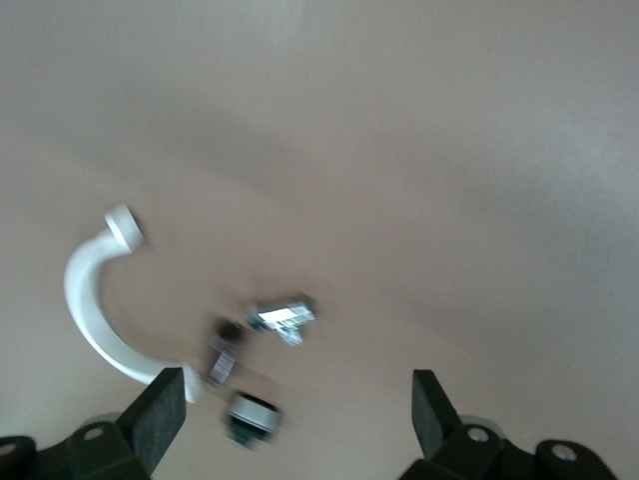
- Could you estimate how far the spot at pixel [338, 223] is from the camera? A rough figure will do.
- Approximately 32 centimeters.
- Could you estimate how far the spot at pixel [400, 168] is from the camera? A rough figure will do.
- Approximately 30 centimeters.
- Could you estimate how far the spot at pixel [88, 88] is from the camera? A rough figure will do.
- Approximately 31 centimeters.
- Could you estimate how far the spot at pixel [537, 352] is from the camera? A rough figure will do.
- Approximately 34 centimeters.
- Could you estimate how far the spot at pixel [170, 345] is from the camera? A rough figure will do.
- Approximately 41 centimeters.
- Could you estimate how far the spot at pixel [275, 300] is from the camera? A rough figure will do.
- Approximately 36 centimeters.
